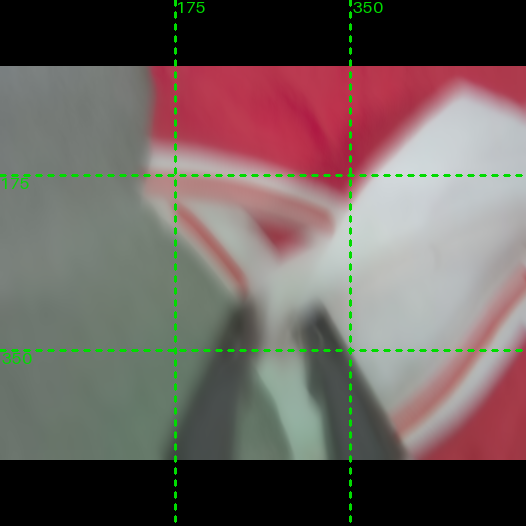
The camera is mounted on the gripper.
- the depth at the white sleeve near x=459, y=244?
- 109 mm
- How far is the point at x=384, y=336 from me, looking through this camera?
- 107 mm
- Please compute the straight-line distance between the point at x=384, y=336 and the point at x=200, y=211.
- 74 mm
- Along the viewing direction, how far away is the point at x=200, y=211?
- 114 mm
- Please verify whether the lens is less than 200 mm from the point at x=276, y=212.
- Yes
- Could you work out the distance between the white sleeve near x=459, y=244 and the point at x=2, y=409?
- 181 mm
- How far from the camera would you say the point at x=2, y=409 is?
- 131 mm
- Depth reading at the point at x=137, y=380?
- 130 mm
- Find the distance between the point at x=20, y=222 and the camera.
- 132 mm
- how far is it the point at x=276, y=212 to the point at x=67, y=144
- 90 mm
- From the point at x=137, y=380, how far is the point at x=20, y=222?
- 77 mm
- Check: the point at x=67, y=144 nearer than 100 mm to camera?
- No
